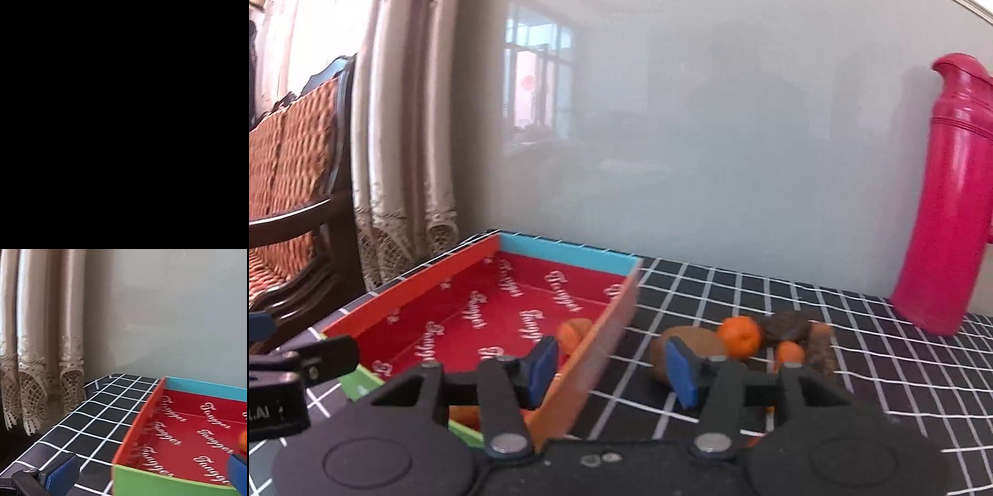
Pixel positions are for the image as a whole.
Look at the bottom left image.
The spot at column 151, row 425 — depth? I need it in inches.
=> 12.9 inches.
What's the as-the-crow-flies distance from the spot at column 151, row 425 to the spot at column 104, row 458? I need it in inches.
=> 3.3 inches.
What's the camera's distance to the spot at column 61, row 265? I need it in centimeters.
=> 53.1 centimeters.
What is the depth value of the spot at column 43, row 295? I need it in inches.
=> 20.3 inches.
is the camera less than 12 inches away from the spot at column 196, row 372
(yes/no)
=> No.
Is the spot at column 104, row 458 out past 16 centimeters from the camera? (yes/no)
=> Yes.
